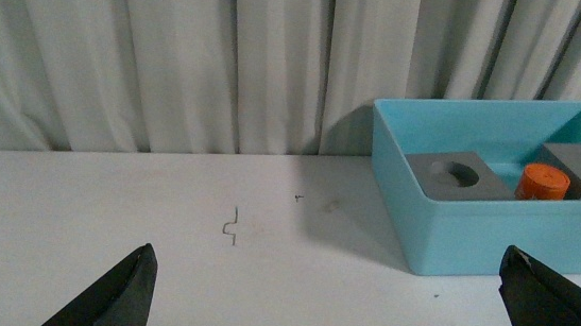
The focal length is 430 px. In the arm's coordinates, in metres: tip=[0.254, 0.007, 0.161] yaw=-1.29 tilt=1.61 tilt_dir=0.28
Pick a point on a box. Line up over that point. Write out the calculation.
Box: at (495, 236)
Where the gripper would land: below the image
Offset right in the image ≈ 0.206 m
Offset up in the image ≈ 0.248 m
Image right, in the arm's axes = (cos(yaw), sin(yaw)) = (cos(-1.29), sin(-1.29)) = (0.277, -0.961)
Image up, in the arm's axes = (-sin(yaw), cos(yaw)) = (0.961, 0.277)
Move = offset right × image right + offset up × image up = 0.206 × (0.277, -0.961) + 0.248 × (0.961, 0.277) = (0.295, -0.129) m
Target = tip + move = (0.254, 0.007) + (0.295, -0.129) = (0.549, -0.122) m
Length of the move = √(0.295² + (-0.129)²) = 0.322 m
Lined up before the move (within 0.02 m)? 0.322 ≥ 0.02, so no
